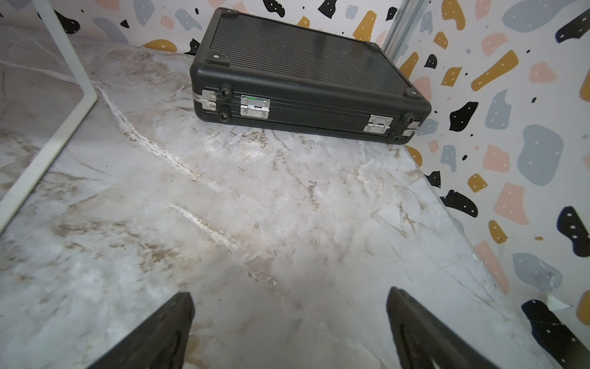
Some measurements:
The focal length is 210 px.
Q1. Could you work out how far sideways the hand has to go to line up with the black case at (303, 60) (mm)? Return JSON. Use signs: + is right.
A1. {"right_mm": 13}

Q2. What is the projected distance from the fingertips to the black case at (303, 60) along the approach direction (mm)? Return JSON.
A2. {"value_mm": 247}

